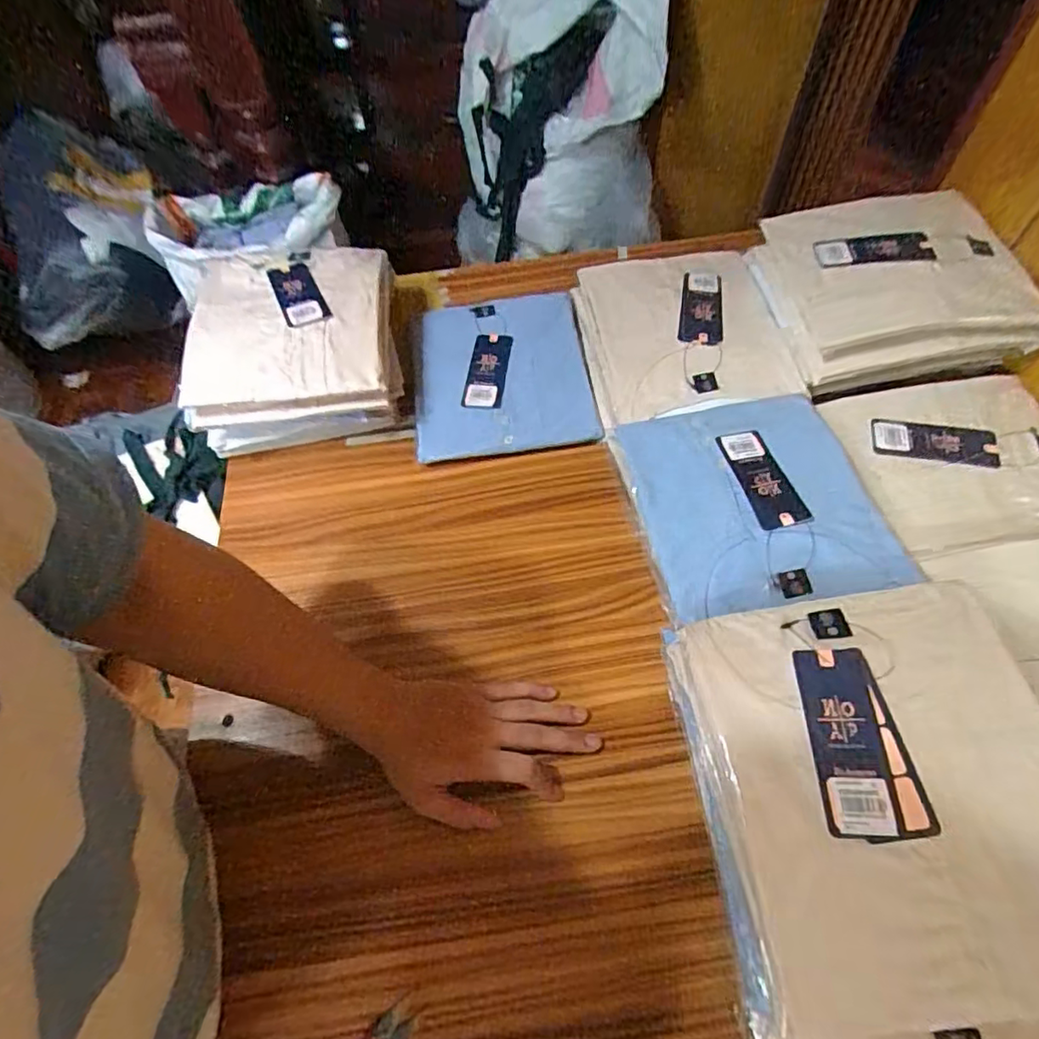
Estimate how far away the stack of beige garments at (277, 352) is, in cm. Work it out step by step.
Endpoints: (179, 383), (403, 383)
Real span ≈ 26.7 cm
Span in the image = 403 - 179 = 224 px
Focal length ≈ 590 px
Depth = focal length * real span / span in the image = 590 * 26.7 / 224 = 70.3 cm
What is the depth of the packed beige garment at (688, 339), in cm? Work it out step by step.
Endpoints: (583, 354), (774, 320)
Real span ≈ 23.2 cm
Span in the image = sqrt((774 - 583)^2 + (354 - 320)^2) = 194 px
Depth = focal length * real span / span in the image = 590 * 23.2 / 194 = 70.6 cm
